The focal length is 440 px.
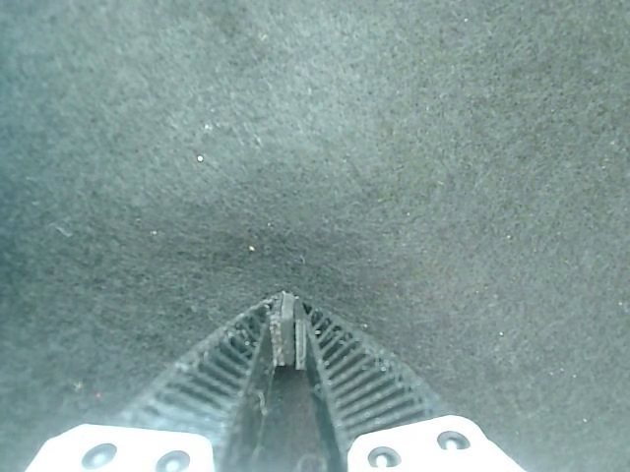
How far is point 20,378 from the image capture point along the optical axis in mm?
132

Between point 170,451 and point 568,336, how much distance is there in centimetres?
10.2

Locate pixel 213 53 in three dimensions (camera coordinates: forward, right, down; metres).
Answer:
(0.125, -0.031, -0.051)

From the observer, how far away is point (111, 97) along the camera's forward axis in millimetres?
125

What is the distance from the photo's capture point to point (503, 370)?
0.124 m

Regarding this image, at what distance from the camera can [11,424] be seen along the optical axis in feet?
0.436

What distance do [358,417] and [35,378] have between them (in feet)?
0.327

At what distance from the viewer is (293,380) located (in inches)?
5.26

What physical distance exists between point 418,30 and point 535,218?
0.056 metres

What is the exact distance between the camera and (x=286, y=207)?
0.130 metres

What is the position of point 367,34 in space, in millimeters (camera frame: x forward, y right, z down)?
(111, 11, -50)

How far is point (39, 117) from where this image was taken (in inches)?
4.91

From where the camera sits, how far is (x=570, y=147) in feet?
0.378

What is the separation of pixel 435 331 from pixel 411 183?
4.6cm

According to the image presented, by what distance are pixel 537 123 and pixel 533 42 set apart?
0.020m

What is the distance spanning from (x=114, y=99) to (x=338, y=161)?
0.065 metres

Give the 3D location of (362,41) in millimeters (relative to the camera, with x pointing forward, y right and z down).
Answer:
(112, 10, -49)

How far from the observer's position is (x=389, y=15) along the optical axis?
0.362ft
